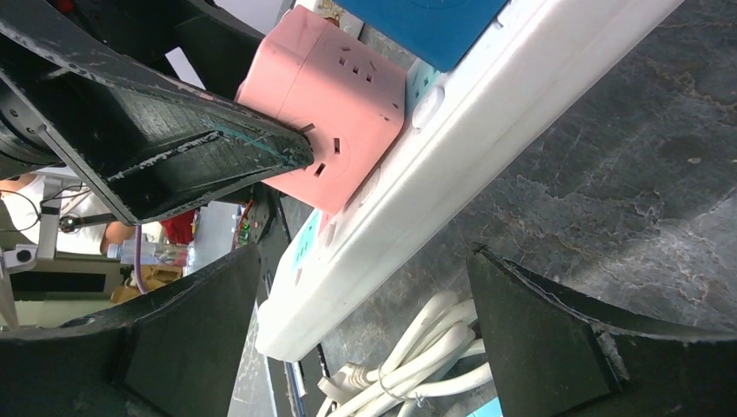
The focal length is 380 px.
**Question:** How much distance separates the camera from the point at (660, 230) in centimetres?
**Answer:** 15.1

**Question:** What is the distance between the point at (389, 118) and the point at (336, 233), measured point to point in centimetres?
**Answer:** 5.8

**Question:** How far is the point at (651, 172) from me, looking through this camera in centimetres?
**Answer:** 15.6

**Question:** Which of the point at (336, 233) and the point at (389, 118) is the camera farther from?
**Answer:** point at (336, 233)

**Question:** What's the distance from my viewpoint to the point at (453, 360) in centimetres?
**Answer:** 20.7

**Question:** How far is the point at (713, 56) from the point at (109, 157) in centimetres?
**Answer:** 23.8

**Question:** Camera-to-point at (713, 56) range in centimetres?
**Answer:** 14.5

